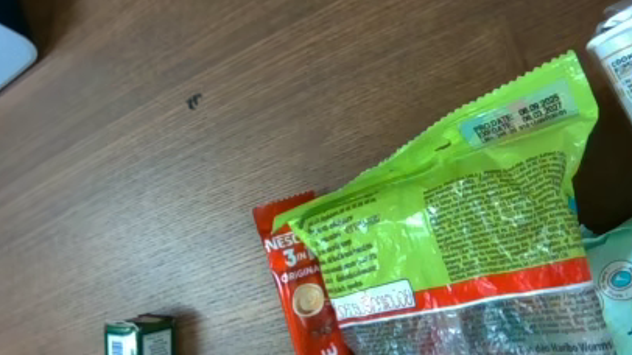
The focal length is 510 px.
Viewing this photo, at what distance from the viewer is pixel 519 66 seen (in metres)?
0.238

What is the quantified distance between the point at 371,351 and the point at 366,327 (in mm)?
11

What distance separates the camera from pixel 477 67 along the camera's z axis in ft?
0.805

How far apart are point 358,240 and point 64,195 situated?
22.9 cm

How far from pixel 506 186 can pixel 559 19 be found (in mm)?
96

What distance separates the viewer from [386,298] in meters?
0.219

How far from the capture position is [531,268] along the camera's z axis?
0.177 m

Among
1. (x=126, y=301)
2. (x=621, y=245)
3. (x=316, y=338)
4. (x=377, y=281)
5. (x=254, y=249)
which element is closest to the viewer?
(x=621, y=245)

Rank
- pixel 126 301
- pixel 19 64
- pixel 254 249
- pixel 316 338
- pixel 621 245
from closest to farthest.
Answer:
1. pixel 621 245
2. pixel 316 338
3. pixel 254 249
4. pixel 126 301
5. pixel 19 64

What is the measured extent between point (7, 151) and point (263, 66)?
0.220 metres

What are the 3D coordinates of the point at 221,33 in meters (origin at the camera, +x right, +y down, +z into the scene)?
(-0.056, -0.085, 0.304)

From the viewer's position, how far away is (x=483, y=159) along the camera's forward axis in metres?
0.197

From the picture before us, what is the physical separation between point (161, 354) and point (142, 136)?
136mm

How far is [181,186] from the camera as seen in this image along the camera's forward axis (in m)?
0.306

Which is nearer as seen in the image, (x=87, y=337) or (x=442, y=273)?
(x=442, y=273)

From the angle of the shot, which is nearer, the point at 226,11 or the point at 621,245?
the point at 621,245

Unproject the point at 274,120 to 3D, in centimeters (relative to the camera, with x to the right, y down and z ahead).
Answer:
(-2.3, -3.1, 28.5)

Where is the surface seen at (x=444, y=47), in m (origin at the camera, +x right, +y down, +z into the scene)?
(0.062, -0.063, 0.252)

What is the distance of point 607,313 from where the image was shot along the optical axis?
7.14 inches

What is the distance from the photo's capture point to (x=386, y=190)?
0.702 feet

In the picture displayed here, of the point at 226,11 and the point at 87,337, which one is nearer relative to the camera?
the point at 226,11

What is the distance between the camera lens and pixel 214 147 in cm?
30.0

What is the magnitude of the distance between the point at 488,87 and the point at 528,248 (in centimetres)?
9.4
